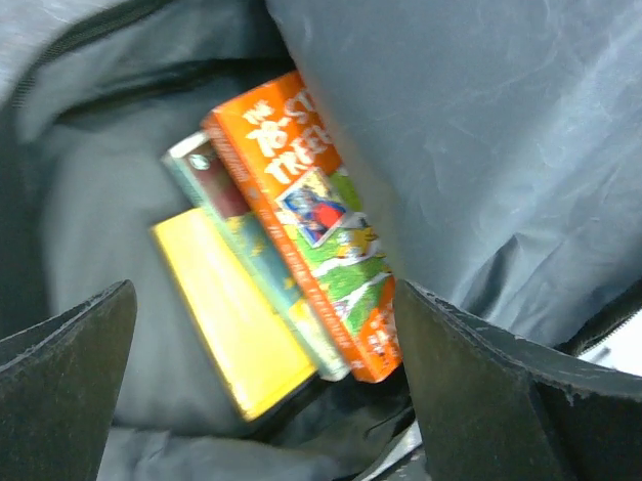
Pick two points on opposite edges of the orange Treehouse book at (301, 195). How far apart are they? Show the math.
Physical size ≈ 19.8 cm
Edges: (246, 92), (394, 367)
Size in the image = √((394 − 246)² + (367 − 92)²) = 312 px
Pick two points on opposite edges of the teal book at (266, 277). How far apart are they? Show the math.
Physical size ≈ 19.4 cm
Edges: (181, 142), (331, 379)
Size in the image = √((331 − 181)² + (379 − 142)²) = 280 px
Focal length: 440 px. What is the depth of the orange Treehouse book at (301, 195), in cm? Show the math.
Depth = focal length × physical size / size in the image = 440 × 19.8 / 312 = 27.9 cm
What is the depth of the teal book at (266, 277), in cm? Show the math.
Depth = focal length × physical size / size in the image = 440 × 19.4 / 280 = 30.5 cm
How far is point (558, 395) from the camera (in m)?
0.066
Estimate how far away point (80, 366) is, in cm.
10.4
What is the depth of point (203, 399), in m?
0.297
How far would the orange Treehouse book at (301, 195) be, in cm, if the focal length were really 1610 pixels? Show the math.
Depth = focal length × physical size / size in the image = 1610 × 19.8 / 312 = 102.2 cm
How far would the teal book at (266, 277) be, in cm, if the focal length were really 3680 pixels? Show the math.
Depth = focal length × physical size / size in the image = 3680 × 19.4 / 280 = 255.0 cm
